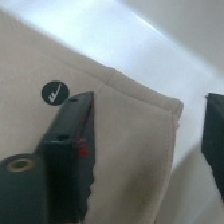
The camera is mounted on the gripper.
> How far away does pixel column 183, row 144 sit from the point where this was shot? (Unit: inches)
6.8 in
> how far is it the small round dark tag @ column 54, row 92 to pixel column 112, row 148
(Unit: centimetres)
4.8 cm
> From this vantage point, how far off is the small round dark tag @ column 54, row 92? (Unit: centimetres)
17.5 cm
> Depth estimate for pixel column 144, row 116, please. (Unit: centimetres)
17.4 cm
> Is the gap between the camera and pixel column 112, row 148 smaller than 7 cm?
No
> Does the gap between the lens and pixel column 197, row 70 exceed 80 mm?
Yes
